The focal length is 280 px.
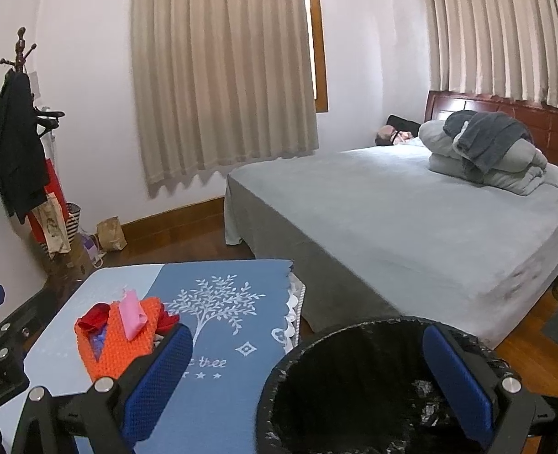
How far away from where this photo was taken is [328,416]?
1.181ft

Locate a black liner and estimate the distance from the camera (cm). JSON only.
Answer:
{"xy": [353, 429], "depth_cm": 35.8}

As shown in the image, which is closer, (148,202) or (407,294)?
(407,294)

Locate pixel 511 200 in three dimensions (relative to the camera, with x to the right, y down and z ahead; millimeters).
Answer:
(1047, -150, 951)

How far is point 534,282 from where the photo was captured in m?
0.682

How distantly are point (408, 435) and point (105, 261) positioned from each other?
7.434 ft

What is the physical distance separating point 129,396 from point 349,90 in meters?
2.965

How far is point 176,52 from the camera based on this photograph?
1.777m

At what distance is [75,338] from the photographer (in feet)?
1.448

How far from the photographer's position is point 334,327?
1.332 ft

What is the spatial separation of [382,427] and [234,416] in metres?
0.251

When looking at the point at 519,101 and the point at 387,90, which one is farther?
the point at 387,90

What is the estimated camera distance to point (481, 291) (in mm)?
503

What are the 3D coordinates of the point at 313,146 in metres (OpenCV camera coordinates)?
(0.299, -0.742, 2.480)

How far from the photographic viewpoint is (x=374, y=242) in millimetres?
747

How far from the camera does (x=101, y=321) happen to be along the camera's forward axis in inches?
15.19

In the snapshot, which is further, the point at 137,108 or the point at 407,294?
the point at 137,108

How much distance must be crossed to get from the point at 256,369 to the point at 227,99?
85.05 inches
